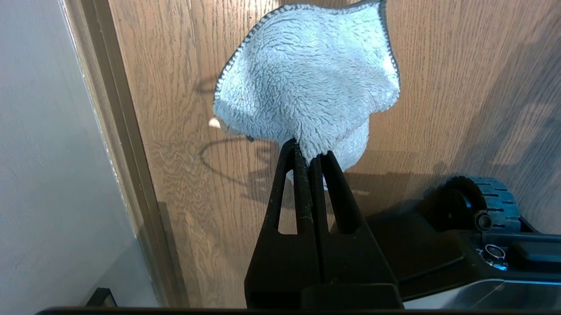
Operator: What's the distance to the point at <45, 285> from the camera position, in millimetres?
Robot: It's 342 millimetres away.
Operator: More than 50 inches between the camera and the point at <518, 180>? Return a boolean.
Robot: false
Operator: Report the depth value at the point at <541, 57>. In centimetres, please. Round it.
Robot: Its depth is about 43 centimetres.
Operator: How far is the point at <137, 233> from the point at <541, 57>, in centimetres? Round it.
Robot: 74 centimetres
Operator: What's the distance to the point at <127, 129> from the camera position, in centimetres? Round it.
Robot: 46 centimetres, roughly.
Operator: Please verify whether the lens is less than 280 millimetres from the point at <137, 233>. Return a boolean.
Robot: false
